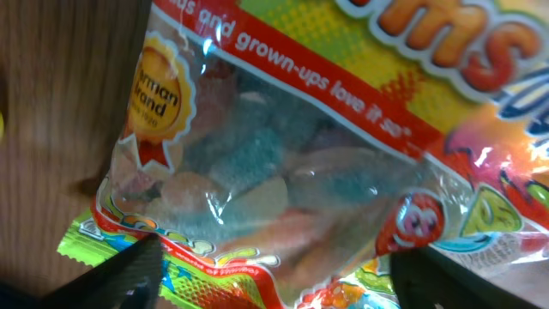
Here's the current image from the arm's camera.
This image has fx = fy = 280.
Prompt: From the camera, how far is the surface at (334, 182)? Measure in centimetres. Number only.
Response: 6.6

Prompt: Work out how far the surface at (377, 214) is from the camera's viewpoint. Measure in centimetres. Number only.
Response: 6.7

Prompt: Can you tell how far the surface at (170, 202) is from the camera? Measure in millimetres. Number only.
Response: 75

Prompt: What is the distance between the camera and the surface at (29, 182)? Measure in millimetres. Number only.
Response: 114

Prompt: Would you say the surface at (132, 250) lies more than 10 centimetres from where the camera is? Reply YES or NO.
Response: NO

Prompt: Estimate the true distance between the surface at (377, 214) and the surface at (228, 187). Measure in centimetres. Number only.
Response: 3.7

